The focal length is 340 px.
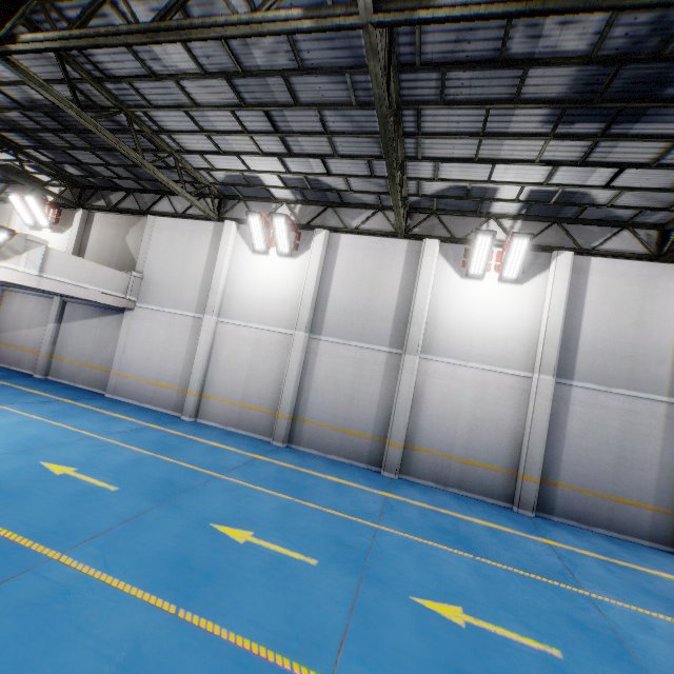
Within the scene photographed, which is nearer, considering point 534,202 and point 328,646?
point 328,646

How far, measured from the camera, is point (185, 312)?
1376 centimetres

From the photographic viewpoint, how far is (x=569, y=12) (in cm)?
404

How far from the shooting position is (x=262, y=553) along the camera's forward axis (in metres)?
5.62

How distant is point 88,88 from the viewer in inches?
352

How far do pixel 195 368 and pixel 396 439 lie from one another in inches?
316

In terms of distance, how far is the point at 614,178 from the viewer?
835 cm

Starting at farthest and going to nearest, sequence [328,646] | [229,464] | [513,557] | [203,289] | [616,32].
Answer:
[203,289], [229,464], [513,557], [616,32], [328,646]

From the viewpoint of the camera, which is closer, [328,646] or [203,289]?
[328,646]

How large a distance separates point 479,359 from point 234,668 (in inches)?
379

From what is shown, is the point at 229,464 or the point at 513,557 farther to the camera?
the point at 229,464

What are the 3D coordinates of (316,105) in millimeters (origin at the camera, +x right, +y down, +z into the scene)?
(-481, -5418, 7898)

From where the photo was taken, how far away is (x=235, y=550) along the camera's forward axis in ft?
18.2

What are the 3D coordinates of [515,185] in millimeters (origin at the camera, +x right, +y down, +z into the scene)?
(4991, -4225, 9422)

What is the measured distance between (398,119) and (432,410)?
324 inches

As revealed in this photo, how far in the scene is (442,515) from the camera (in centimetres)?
865

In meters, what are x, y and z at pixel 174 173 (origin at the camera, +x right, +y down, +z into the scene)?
(-6.22, -6.26, 12.88)

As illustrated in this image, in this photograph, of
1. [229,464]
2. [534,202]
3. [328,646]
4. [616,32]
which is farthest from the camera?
[534,202]

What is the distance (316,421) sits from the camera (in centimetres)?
1191

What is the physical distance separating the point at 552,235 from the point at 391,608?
437 inches

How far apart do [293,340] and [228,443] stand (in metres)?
4.09

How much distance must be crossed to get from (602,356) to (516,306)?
2.76 m

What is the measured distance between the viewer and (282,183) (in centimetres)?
1190
